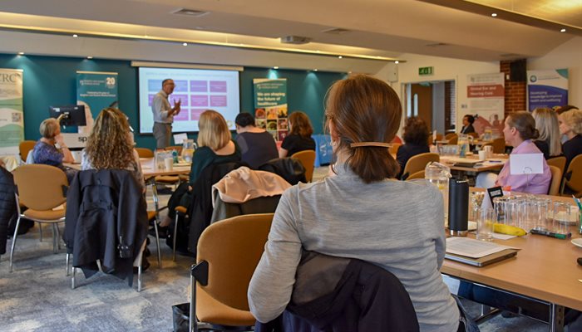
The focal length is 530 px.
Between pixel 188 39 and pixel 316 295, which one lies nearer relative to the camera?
pixel 316 295

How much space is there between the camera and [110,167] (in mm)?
3871

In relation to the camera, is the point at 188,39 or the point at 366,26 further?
the point at 188,39

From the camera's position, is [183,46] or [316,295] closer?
[316,295]

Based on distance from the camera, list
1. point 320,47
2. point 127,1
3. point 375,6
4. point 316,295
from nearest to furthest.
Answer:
point 316,295 < point 127,1 < point 375,6 < point 320,47

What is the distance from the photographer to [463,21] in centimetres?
887

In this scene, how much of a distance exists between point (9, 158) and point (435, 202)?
5.99 meters

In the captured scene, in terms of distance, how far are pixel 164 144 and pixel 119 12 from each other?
3.06 meters

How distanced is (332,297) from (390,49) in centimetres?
920

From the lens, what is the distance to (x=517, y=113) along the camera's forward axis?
12.9 feet

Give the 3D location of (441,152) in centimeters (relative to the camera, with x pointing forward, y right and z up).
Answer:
(674, 192, 18)

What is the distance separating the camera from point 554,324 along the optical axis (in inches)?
67.1

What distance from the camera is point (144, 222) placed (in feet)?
12.7

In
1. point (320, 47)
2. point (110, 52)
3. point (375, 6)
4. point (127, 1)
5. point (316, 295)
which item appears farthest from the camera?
point (320, 47)

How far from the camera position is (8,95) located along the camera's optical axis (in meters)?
9.23

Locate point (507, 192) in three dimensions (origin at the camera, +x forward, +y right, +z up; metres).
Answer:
(2.96, 1.22, -0.15)

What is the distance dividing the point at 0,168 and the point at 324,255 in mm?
4080

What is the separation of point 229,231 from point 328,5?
5755mm

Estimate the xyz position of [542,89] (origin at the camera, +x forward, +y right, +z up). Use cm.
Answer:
(1183, 565, 173)

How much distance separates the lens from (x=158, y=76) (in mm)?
11031

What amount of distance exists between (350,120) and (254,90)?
1131 centimetres

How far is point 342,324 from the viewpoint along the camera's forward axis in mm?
1280

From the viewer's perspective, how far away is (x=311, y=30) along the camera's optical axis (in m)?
7.65
